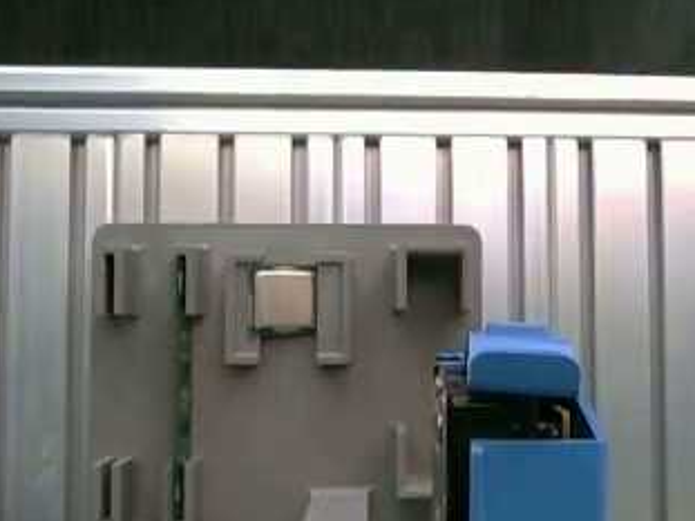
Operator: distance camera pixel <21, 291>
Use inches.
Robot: 19.3 in
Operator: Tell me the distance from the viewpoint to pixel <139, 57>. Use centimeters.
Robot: 134.1 cm
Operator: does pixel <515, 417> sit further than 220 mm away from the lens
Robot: No
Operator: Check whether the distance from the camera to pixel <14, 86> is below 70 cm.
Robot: Yes
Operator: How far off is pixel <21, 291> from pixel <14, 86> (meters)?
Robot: 0.110 m
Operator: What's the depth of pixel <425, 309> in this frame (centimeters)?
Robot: 47.3 cm
